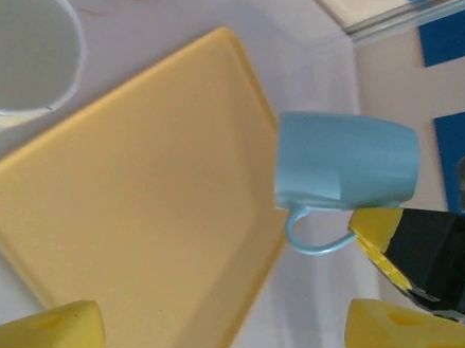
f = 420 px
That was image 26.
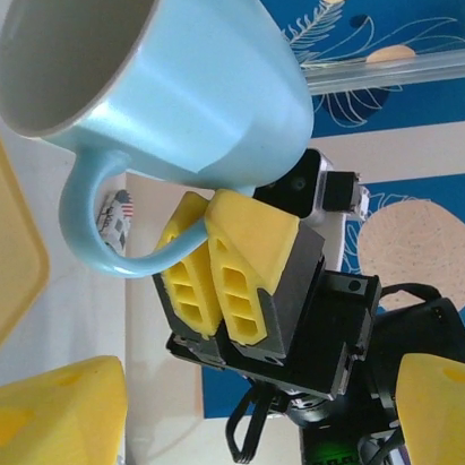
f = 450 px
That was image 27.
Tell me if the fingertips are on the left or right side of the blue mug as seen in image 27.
Right.

